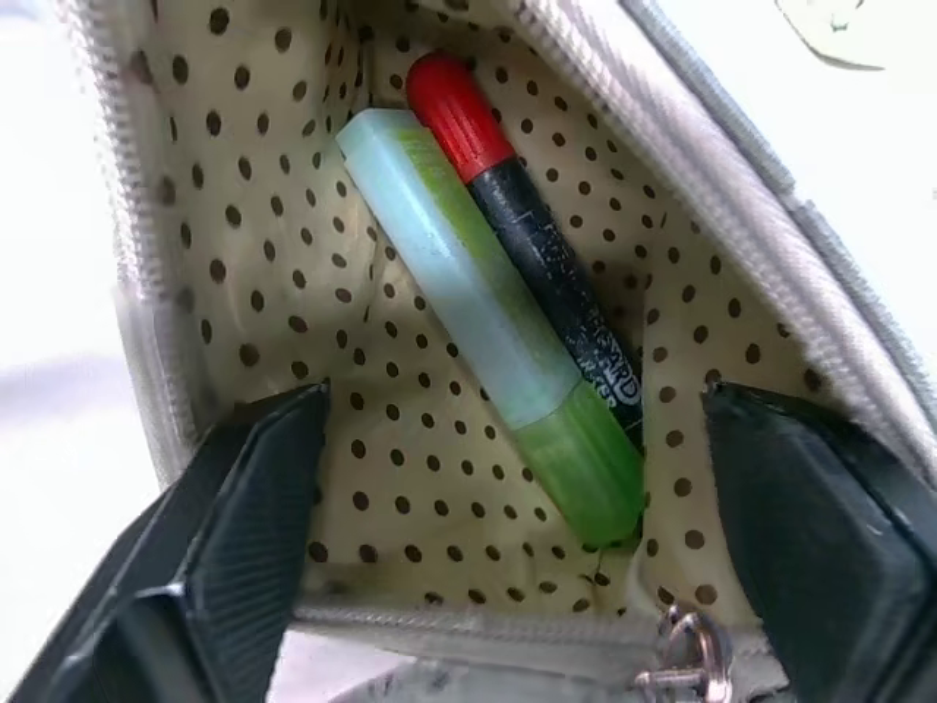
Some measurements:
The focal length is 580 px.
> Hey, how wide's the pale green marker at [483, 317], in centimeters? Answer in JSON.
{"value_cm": 2.6}
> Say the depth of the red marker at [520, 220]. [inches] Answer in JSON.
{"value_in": 6.6}
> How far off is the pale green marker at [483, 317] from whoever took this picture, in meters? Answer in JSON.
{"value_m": 0.160}
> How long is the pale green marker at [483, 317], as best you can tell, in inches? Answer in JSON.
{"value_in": 5.1}
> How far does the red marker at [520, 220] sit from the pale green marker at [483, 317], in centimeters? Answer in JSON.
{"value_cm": 3.2}
